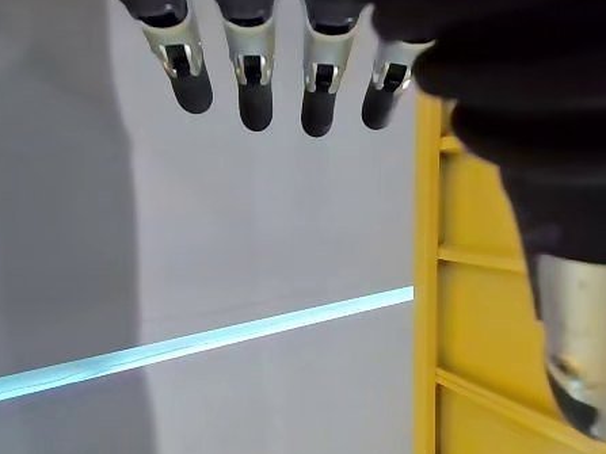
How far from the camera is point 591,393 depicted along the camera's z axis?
0.109m

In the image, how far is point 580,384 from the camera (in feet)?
0.357

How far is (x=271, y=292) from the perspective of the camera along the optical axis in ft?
2.334

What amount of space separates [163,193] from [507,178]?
0.586m

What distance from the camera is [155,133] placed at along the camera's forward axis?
0.619 metres

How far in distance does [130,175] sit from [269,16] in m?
0.496

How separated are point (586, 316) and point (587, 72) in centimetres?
5.8

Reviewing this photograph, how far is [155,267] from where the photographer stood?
2.007ft

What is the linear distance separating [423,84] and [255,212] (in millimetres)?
612

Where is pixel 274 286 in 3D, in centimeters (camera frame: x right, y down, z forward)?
(-4.9, 10.2, 71.5)

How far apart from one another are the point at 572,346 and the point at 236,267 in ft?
1.964

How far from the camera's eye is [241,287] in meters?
0.681

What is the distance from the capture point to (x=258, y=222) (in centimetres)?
69.3

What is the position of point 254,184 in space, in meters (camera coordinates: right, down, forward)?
(-0.080, -0.067, 0.688)

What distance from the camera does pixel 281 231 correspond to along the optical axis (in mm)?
715

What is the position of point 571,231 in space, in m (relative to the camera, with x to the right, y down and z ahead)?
(0.053, 0.001, 0.088)

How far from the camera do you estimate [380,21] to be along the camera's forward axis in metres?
0.077
